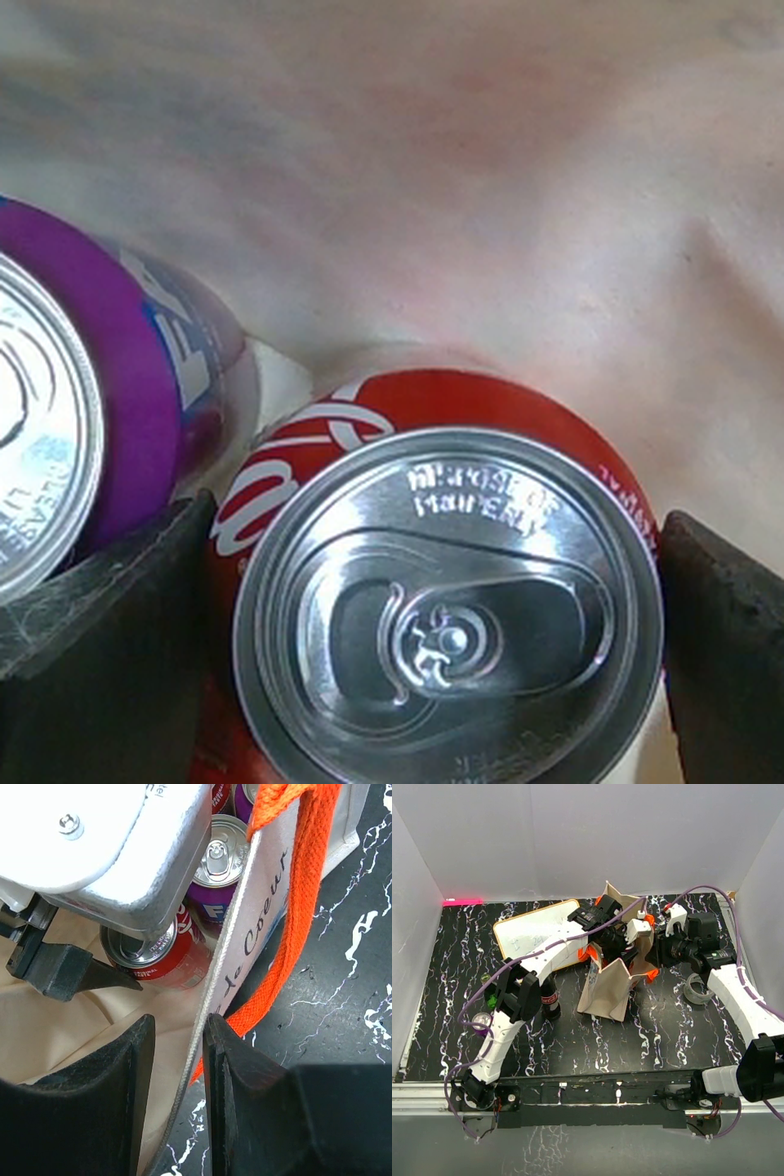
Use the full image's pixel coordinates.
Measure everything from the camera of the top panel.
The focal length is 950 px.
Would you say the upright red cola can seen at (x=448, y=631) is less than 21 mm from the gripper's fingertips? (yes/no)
no
